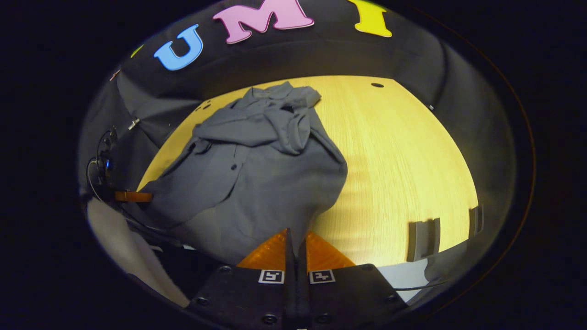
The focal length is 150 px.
**Question:** Is the separation between the garment at x=257, y=183 and the camera under 10 cm? Write 1 for yes and 0 for no.
**Answer:** 0

**Question:** Is the separation between the spot at x=409, y=104 and the camera under 10 cm? Write 1 for yes and 0 for no.
**Answer:** 0

**Question:** Is the separation between the spot at x=239, y=269 and the camera under 10 cm? Write 1 for yes and 0 for no.
**Answer:** 1

**Question:** Is the separation between the spot at x=261, y=80 and the camera under 90 cm? Write 1 for yes and 0 for no.
**Answer:** 1

